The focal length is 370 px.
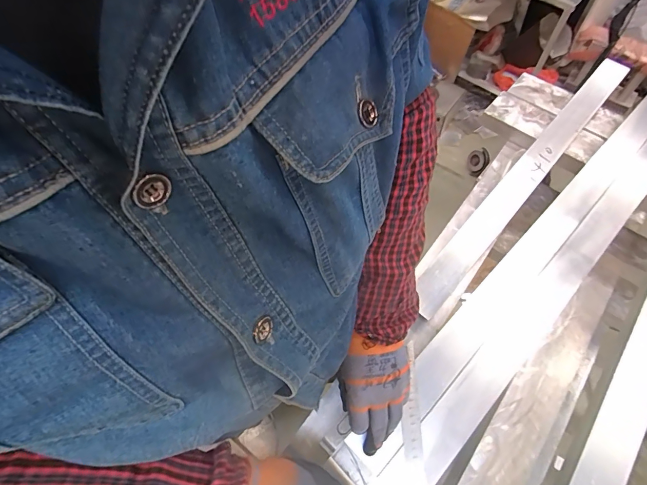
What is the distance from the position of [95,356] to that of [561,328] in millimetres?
888

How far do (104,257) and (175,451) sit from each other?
0.149 meters

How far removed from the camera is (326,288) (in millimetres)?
292

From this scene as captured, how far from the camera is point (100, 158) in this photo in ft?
0.527

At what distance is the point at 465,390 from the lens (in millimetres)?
568

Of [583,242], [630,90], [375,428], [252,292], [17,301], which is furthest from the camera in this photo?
[630,90]

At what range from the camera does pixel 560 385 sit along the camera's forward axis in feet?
2.356

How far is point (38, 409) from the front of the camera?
0.593 feet

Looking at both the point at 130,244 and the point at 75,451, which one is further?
the point at 75,451

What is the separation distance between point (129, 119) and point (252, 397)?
178mm

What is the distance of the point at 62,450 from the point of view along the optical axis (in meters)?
0.248

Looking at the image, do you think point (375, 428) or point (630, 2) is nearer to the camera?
point (375, 428)

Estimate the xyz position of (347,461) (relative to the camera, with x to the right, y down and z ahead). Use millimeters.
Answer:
(34, 288, 488)

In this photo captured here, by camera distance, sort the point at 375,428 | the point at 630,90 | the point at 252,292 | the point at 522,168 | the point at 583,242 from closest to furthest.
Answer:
1. the point at 252,292
2. the point at 375,428
3. the point at 583,242
4. the point at 522,168
5. the point at 630,90

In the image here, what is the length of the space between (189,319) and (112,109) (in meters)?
0.114

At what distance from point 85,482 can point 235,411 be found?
0.553ft

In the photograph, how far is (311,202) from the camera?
228 millimetres

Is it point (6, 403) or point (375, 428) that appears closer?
point (6, 403)

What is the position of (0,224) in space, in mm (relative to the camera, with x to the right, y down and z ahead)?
(-110, -6, 140)

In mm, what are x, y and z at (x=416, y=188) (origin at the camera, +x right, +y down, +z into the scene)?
(100, -57, 388)

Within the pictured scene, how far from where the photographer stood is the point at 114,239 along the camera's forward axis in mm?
171

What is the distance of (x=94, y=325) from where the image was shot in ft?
0.600

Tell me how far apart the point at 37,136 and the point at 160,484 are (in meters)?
0.313
